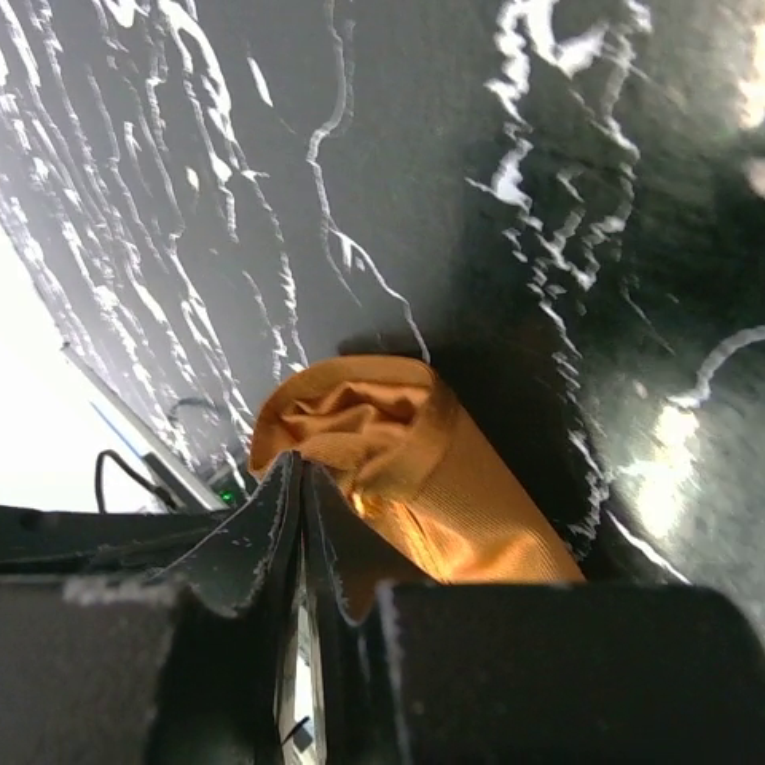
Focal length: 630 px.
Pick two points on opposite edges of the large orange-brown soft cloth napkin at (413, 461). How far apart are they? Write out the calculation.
Actual size ~ 8.6 cm
Opposite edges: (282, 386), (566, 549)
Size in the image = sqrt((566 - 282)**2 + (549 - 386)**2) = 327 px
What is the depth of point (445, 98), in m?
0.102
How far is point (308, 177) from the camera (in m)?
0.145
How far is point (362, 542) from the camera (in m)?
0.091
